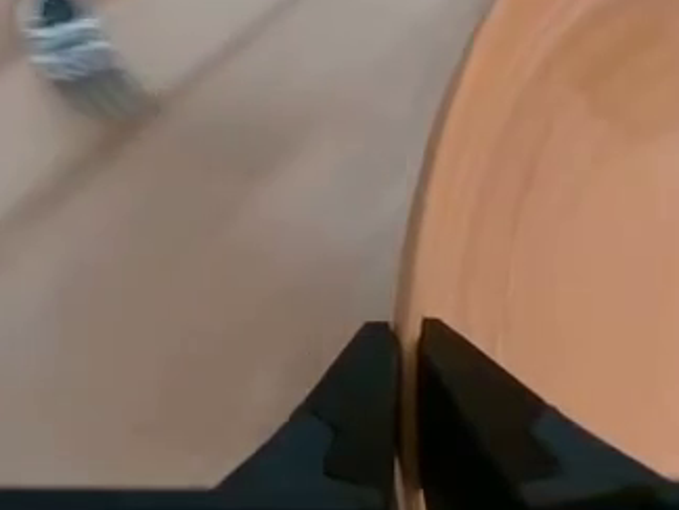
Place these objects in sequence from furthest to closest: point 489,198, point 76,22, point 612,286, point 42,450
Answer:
1. point 76,22
2. point 42,450
3. point 612,286
4. point 489,198

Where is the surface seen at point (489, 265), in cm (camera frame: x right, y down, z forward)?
(2.8, 0.2, 12.9)

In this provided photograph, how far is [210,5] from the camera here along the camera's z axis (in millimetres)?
280

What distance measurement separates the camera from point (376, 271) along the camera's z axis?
0.988 feet

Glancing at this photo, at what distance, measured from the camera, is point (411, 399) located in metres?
0.090

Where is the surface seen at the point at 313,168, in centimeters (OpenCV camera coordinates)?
(-1.2, -3.7, 29.3)

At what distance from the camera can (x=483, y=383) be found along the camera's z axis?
0.081 meters

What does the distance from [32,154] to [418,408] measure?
19.4cm

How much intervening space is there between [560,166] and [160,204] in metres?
0.162

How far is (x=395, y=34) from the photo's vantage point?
0.332 m

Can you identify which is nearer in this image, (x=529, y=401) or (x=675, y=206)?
(x=529, y=401)

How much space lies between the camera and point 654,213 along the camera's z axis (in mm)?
152

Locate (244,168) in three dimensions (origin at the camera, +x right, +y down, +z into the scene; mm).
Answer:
(-39, -35, 275)

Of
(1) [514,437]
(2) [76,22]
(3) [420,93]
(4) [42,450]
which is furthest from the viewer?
(3) [420,93]

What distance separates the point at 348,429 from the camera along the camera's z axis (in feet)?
0.226

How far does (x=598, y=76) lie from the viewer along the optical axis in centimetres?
14.0

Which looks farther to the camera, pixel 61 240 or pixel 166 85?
pixel 166 85

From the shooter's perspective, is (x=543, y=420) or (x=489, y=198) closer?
(x=543, y=420)

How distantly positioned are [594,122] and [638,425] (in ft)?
0.218

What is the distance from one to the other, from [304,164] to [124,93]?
0.080m

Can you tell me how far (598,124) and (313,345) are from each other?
164 millimetres

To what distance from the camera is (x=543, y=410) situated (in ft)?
0.243

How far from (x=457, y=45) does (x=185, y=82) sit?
15.6 cm
